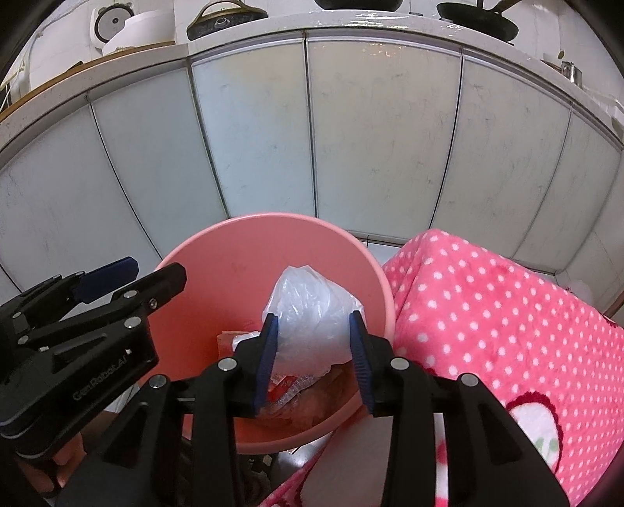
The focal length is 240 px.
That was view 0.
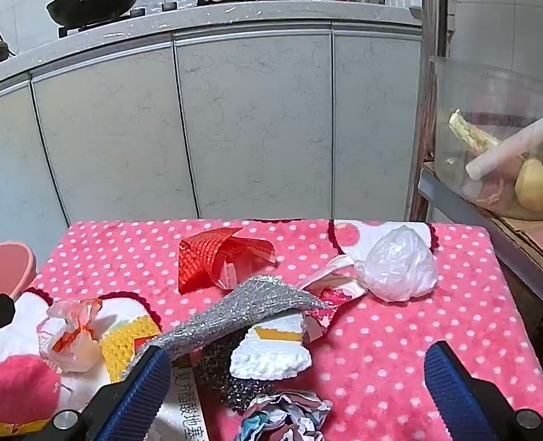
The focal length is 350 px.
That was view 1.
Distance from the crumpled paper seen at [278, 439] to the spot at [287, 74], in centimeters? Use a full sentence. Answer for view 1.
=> The direct distance between the spot at [287, 74] and the crumpled paper seen at [278, 439] works out to 83.8 centimetres.
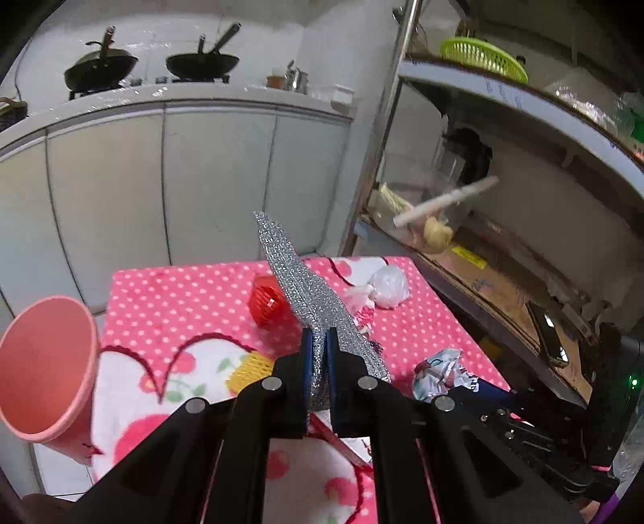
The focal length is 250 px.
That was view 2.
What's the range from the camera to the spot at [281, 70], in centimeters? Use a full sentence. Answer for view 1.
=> The z-distance from the camera to the spot at [281, 70] is 82.9 centimetres.
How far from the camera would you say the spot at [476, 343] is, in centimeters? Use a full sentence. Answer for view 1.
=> The distance between the lens and the spot at [476, 343] is 23.3 centimetres.
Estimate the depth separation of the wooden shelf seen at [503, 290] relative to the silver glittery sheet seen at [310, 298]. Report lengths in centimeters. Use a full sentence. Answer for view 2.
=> The wooden shelf seen at [503, 290] is farther from the camera than the silver glittery sheet seen at [310, 298] by 27.3 centimetres.
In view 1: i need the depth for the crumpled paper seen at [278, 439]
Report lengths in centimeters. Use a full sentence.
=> The image puts the crumpled paper seen at [278, 439] at a depth of 15.5 centimetres.
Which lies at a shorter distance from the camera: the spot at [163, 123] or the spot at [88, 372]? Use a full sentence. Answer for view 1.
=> Of the spot at [163, 123] and the spot at [88, 372], the lower depth value goes to the spot at [88, 372].
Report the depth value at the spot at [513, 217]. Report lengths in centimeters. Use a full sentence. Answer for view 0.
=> The spot at [513, 217] has a depth from the camera of 59.0 centimetres.
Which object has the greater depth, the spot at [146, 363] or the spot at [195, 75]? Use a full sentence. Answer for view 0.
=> Of the spot at [146, 363] and the spot at [195, 75], the one sitting further away is the spot at [195, 75].
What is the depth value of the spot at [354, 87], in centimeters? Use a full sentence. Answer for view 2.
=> The distance from the camera to the spot at [354, 87] is 86.5 centimetres.
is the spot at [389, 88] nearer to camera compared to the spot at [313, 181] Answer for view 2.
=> Yes.
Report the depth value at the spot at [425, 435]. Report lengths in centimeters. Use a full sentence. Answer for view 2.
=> Relative to the camera, the spot at [425, 435] sits at a depth of 6.2 centimetres.
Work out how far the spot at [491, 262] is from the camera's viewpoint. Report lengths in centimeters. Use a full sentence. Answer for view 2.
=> Judging by eye, the spot at [491, 262] is 52.1 centimetres from the camera.
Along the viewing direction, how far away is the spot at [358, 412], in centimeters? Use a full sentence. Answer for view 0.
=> The distance between the camera and the spot at [358, 412] comes out to 11.9 centimetres.
